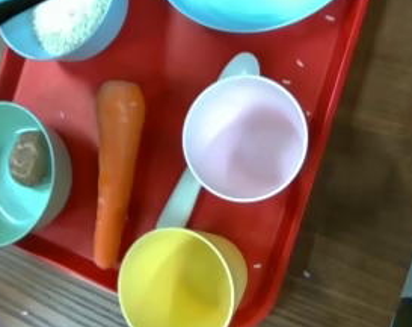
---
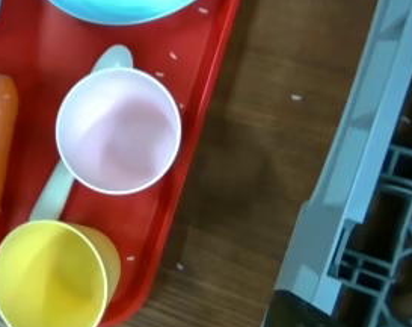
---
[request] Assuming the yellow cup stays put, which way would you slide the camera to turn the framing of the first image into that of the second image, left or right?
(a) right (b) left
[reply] a
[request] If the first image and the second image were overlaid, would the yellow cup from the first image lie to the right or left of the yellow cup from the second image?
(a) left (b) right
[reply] b
